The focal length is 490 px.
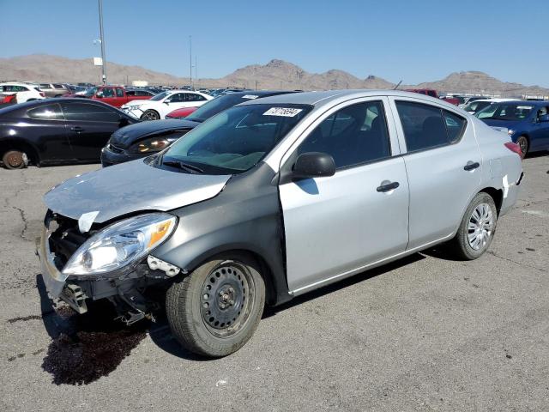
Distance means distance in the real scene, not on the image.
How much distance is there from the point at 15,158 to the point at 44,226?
23.6 feet

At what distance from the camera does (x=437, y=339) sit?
3.42 m

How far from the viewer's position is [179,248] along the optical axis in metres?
2.80

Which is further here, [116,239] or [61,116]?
[61,116]

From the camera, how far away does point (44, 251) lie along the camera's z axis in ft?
10.9

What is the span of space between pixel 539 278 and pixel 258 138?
298 centimetres

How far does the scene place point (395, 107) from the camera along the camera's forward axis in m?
4.07

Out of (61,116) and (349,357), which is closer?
(349,357)

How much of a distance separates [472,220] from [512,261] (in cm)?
74

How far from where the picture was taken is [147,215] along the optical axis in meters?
2.88

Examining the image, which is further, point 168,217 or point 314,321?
point 314,321

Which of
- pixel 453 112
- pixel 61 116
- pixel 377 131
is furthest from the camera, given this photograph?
pixel 61 116

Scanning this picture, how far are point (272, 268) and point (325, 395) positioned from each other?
33.5 inches

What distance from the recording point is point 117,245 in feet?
9.09

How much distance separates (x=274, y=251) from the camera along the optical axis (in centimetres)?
320

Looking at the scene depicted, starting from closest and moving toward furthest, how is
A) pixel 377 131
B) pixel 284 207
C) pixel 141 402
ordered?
pixel 141 402 → pixel 284 207 → pixel 377 131

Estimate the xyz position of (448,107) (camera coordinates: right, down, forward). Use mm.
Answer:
(1655, -936, 4633)

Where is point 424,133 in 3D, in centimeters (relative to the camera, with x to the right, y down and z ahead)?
(131, -64, 427)

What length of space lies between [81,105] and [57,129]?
0.80 meters

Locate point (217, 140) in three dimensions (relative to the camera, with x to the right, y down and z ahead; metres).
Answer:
(-0.47, -0.54, 4.02)

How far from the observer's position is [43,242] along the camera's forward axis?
11.2 ft

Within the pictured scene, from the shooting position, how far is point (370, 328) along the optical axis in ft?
11.7

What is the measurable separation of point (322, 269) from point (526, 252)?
299cm
